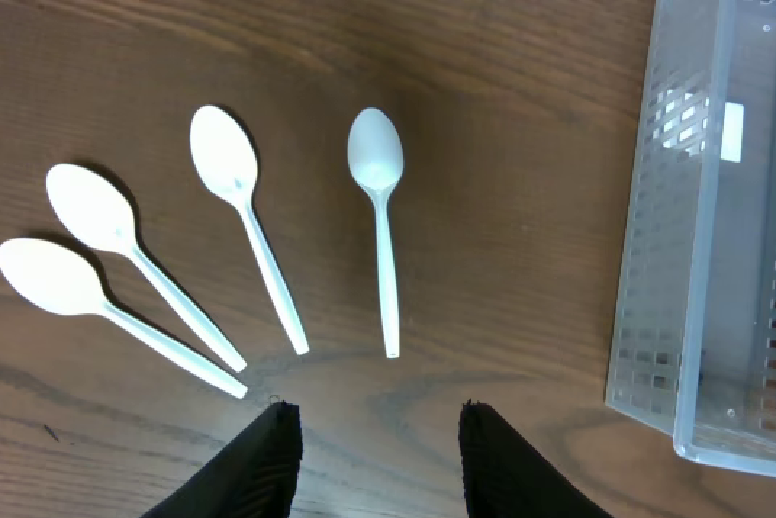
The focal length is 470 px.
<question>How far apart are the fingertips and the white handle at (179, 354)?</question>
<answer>234 millimetres</answer>
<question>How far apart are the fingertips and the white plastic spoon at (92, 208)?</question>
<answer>275 millimetres</answer>
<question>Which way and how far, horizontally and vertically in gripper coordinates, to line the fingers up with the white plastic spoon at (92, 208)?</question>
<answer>left 178 millimetres, then down 27 millimetres</answer>
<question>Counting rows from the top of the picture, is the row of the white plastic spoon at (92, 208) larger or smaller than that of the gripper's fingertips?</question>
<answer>smaller</answer>
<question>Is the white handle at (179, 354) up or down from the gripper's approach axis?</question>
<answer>down</answer>
